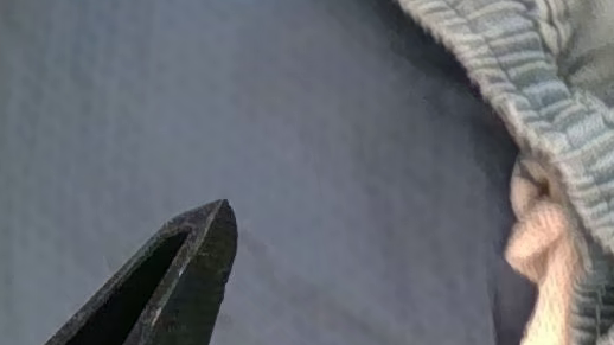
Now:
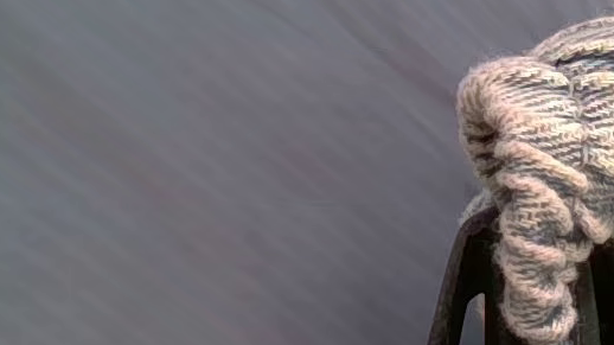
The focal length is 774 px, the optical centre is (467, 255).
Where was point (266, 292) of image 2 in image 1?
out of view
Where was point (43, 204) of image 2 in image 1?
out of view
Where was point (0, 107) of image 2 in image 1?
out of view
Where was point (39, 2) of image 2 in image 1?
out of view
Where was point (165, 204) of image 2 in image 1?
out of view
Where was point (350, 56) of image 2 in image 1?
out of view
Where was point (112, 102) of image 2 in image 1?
out of view
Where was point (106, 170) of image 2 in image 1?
out of view
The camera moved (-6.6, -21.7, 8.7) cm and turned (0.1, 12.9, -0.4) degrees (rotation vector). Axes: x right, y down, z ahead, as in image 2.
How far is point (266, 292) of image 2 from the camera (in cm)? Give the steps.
Same point in image 1: out of view, so can't triangulate
Estimated depth ≈ 20.8 cm
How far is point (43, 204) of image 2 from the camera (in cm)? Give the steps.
Same point in image 1: out of view, so can't triangulate
Estimated depth ≈ 19.4 cm
